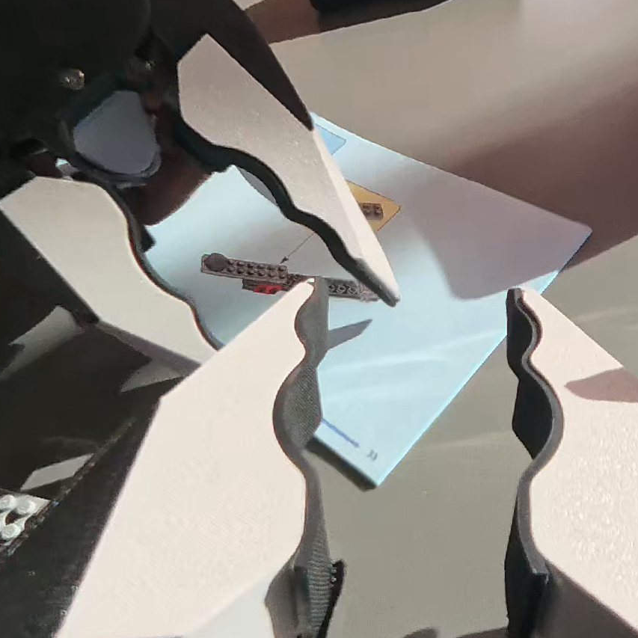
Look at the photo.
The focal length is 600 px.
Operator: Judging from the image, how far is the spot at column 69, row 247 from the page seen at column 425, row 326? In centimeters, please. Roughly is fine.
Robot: 11
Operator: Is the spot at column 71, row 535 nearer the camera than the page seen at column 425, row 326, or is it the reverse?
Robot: spot at column 71, row 535
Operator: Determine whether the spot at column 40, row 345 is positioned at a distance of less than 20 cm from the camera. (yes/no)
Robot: No
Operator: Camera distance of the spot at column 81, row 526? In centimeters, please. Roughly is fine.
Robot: 8
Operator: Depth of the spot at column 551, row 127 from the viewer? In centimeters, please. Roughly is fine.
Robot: 26
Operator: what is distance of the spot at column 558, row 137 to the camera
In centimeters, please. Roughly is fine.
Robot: 25
